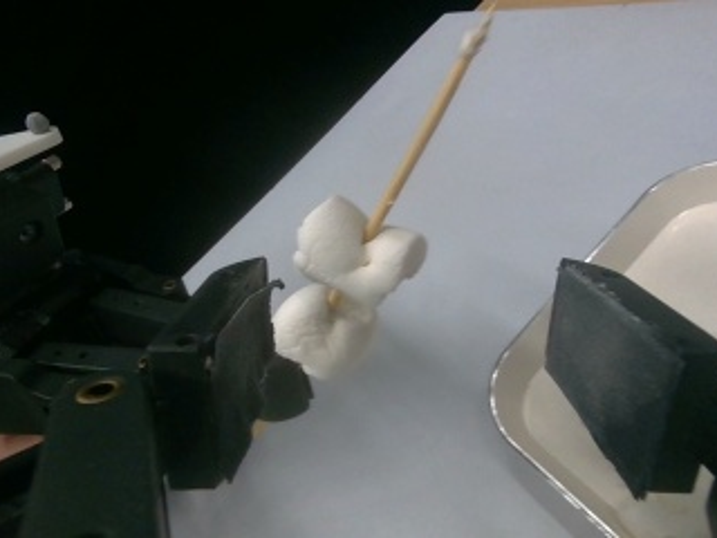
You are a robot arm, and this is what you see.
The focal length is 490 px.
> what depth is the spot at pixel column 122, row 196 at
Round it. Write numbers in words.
ninety-seven centimetres
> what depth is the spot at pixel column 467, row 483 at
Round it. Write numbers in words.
twenty centimetres
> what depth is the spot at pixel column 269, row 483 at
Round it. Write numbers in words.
twenty-six centimetres
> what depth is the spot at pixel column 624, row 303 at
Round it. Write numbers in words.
eight centimetres
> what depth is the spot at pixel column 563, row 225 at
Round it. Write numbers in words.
twenty-five centimetres
